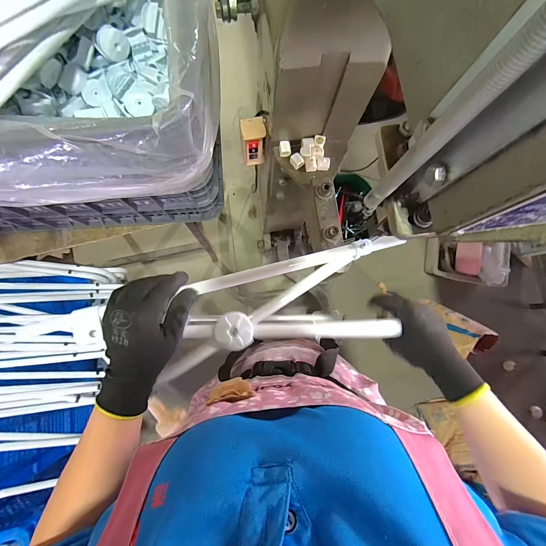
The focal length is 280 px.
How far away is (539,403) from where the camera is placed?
1.448m

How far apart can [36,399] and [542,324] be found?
2.141m

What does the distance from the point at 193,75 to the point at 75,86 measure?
0.284 meters

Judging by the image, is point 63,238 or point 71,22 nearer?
point 71,22

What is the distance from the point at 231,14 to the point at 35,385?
38.69 inches

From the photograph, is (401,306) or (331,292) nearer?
(401,306)

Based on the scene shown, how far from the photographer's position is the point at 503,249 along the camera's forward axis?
4.649ft

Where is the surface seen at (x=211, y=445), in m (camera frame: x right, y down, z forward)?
(-0.043, 0.121, 0.199)

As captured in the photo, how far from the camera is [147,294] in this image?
0.325 m

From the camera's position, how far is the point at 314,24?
33.4cm

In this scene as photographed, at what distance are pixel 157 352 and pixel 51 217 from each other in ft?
1.957

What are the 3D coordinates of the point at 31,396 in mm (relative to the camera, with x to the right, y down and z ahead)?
(-655, 335, 770)

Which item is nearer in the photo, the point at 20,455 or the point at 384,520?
the point at 384,520

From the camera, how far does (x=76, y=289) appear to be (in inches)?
35.93

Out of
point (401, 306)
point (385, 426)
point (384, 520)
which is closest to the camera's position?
point (384, 520)

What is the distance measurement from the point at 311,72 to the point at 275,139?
0.152 metres

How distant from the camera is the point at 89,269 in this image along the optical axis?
891mm

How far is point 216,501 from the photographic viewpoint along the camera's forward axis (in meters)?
0.169

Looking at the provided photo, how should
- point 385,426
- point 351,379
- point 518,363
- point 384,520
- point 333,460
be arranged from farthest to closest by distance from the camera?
point 518,363 > point 351,379 > point 385,426 > point 333,460 > point 384,520

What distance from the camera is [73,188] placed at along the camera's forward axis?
1.555 feet

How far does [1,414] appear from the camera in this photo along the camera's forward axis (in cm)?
71.3

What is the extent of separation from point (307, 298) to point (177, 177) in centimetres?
99.5

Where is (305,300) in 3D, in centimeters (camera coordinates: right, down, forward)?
(15.6, 13.2, 138.3)
